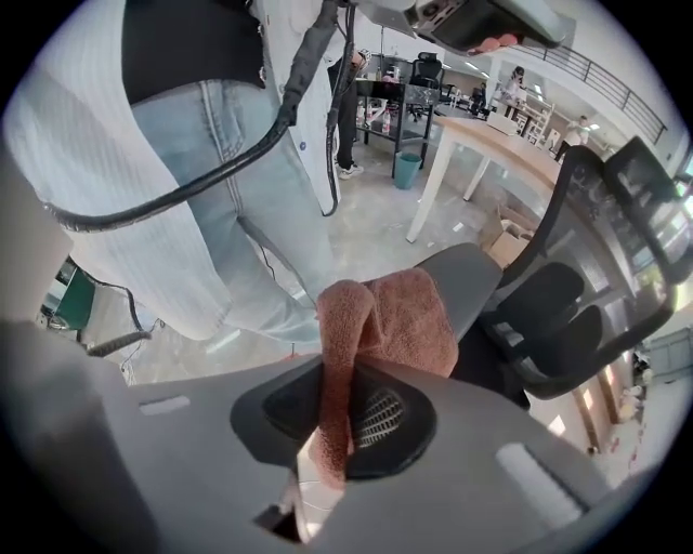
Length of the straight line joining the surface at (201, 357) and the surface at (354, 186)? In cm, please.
Close to 185.1 centimetres.
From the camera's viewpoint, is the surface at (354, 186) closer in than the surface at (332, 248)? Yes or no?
no
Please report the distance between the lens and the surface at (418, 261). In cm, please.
Somewhere near 107.0 centimetres.
